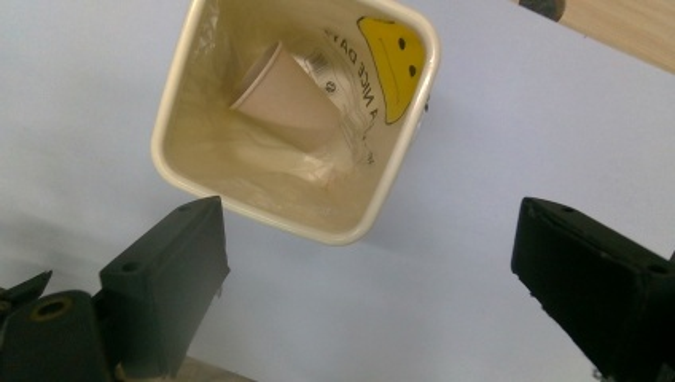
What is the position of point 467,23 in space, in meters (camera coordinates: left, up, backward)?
(-0.131, 0.168, -0.345)

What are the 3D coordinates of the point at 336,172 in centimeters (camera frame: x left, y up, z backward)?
(0.0, 1.8, -35.2)

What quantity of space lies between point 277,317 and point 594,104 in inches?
16.28

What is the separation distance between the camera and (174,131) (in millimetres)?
237

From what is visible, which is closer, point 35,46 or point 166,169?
point 166,169

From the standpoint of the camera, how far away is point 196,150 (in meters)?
0.27

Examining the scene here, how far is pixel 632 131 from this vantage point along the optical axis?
1.188ft

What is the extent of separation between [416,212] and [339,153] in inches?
4.18

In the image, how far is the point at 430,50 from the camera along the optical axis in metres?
0.21

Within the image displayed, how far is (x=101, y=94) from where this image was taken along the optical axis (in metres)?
0.36

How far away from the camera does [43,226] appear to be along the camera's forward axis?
380 mm

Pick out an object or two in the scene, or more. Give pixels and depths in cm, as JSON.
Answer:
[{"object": "bin", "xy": [296, 120], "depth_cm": 30.0}, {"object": "paper cup", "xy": [280, 96], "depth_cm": 28.3}]

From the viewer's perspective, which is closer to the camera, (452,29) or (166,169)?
(166,169)

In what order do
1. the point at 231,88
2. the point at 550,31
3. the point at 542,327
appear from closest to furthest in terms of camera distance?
the point at 231,88
the point at 550,31
the point at 542,327

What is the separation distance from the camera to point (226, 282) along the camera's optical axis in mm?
391

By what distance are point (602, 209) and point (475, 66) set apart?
8.33 inches

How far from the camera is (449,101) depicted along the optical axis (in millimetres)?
359
